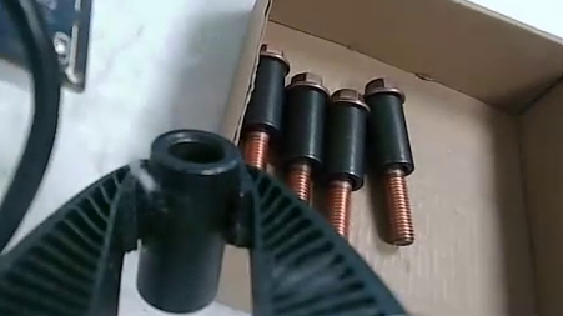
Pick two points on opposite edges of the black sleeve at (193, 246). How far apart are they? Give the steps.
Real size ≈ 4.3 cm
Edges: (192, 311), (195, 130)
Apparent size = √((195 - 192)² + (311 - 130)²) = 181 px
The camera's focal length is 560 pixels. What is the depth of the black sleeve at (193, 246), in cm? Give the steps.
Depth = focal length × real size / apparent size = 560 × 4.3 / 181 = 13.3 cm
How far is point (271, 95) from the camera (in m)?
0.235
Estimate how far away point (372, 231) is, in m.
0.230
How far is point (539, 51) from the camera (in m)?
0.259
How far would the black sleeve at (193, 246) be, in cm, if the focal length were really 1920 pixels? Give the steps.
Depth = focal length × real size / apparent size = 1920 × 4.3 / 181 = 45.6 cm
